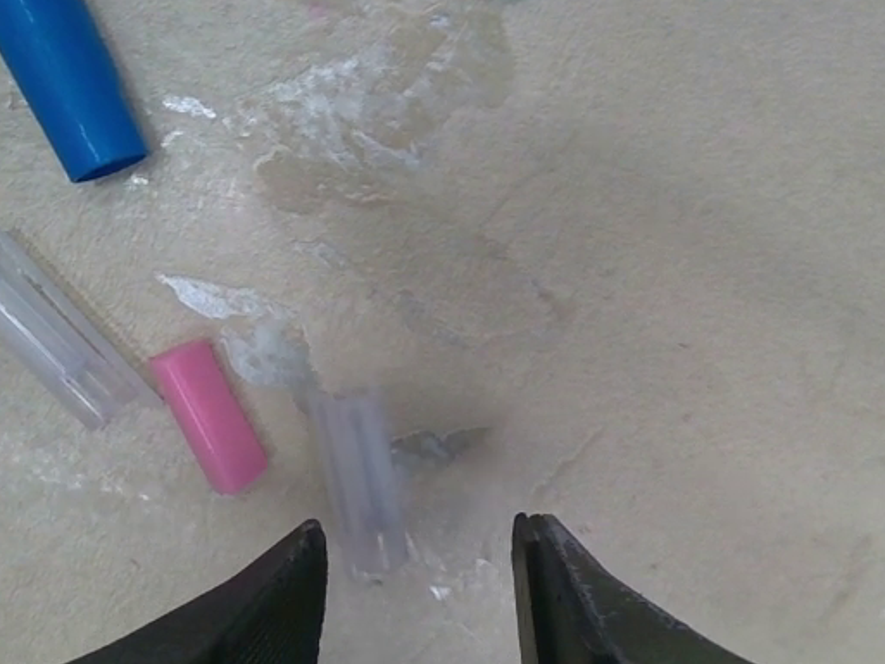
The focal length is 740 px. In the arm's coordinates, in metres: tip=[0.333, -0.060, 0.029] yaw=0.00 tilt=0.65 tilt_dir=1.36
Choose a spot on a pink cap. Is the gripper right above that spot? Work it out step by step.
Pink cap: pixel (204, 406)
Spot straight below the gripper: (421, 494)
Offset right in the image: about -0.045 m
Offset up in the image: about 0.023 m
Image right, in the arm's axes = (cos(yaw), sin(yaw)) = (cos(0.00), sin(0.00)) = (1.000, 0.000)
Image up, in the arm's axes = (-sin(yaw), cos(yaw)) = (0.000, 1.000)
Move = offset right * image right + offset up * image up = -0.045 * (1.000, 0.000) + 0.023 * (0.000, 1.000) = (-0.045, 0.023) m
New position = tip + move = (0.333, -0.060) + (-0.045, 0.023) = (0.288, -0.037) m
Distance to move = sqrt((-0.045)^2 + 0.023^2) = 0.051 m
Lined up (within 0.02 m)? 0.051 >= 0.02, so no
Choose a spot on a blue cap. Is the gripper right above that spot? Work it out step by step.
Blue cap: pixel (92, 100)
Spot straight below the gripper: (421, 494)
Offset right in the image: about -0.058 m
Offset up in the image: about 0.079 m
Image right, in the arm's axes = (cos(yaw), sin(yaw)) = (cos(0.00), sin(0.00)) = (1.000, 0.000)
Image up, in the arm's axes = (-sin(yaw), cos(yaw)) = (0.000, 1.000)
Move = offset right * image right + offset up * image up = -0.058 * (1.000, 0.000) + 0.079 * (0.000, 1.000) = (-0.058, 0.079) m
New position = tip + move = (0.333, -0.060) + (-0.058, 0.079) = (0.275, 0.019) m
Distance to move = sqrt((-0.058)^2 + 0.079^2) = 0.098 m
Lined up (within 0.02 m)? 0.098 >= 0.02, so no
